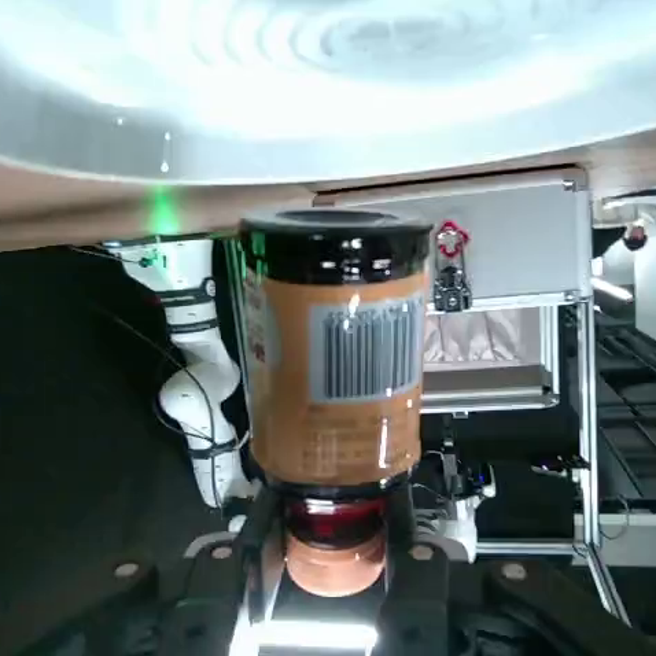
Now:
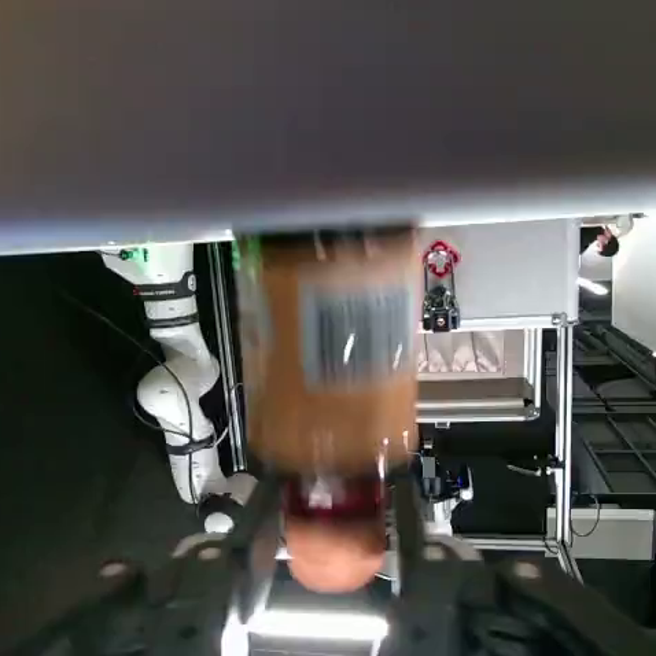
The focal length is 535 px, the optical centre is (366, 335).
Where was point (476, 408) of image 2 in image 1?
[494, 396]
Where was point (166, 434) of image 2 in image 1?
[189, 438]
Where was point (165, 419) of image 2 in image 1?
[187, 423]
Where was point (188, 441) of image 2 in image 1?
[211, 444]
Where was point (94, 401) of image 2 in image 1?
[118, 406]
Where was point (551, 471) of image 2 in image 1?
[576, 473]
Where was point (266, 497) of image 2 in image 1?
on the gripper
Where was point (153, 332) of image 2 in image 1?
[173, 338]
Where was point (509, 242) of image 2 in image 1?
[519, 219]
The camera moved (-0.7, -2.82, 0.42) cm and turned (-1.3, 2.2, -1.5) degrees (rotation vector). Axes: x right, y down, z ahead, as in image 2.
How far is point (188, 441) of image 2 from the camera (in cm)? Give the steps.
Match in image 1: (211, 444)
Lens distortion: small
Without the rotation = (211, 444) rotated by (1.3, -2.2, 1.5) degrees = (187, 428)
Disparity in y = 428 - 441 = -13 px
Pixels from centre = 428 - 335 = 93 px
Depth = (focal length * move down - pixels from centre * move ahead) / disparity = (535 * (-2.82) - 93 * 0.42) / (-13) = (-1508.7 - 39.06) / (-13) = -1547.76 / (-13) = 119.1 cm
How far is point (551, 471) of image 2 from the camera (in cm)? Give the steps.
Match in image 1: (576, 473)
Lens distortion: small
Without the rotation = (576, 473) rotated by (1.3, -2.2, 1.5) degrees = (548, 463)
Disparity in y = 463 - 471 = -8 px, too small to triangulate
Estimated depth: about 181.5 cm
